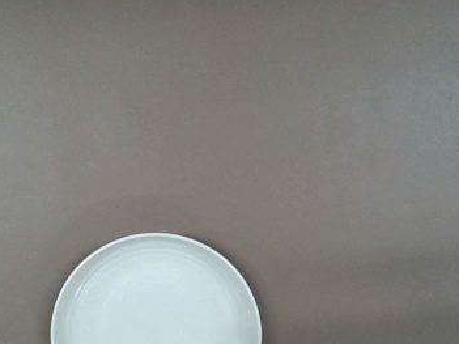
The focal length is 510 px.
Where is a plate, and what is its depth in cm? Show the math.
Pixel: (156, 334)
Endpoints: (51, 335), (260, 335)
Size in the image = 260 - 51 = 209 px
Real size ≈ 19.9 cm
Distance = focal length · real size / size in the image = 510 · 19.9 / 209 = 48.6 cm
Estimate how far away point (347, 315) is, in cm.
49.8
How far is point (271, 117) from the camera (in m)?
0.48
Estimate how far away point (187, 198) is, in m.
0.49
